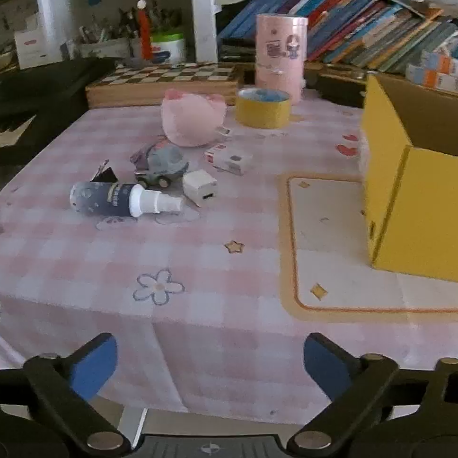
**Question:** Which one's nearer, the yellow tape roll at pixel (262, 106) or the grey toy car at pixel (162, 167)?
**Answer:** the grey toy car

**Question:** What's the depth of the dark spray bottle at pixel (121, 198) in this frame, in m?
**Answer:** about 0.329 m

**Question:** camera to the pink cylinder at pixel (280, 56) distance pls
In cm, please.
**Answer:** about 50.9 cm

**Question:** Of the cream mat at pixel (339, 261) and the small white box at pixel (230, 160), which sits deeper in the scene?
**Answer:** the small white box

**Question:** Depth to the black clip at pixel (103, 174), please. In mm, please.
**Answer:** about 385 mm

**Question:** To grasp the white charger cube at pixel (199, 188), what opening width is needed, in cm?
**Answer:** about 3.7 cm

